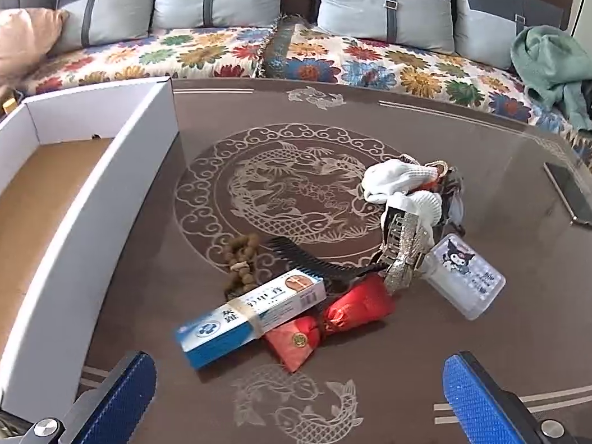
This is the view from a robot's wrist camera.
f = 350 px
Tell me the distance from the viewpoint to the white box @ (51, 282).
23.4 cm
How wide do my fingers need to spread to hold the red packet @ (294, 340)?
4.6 cm
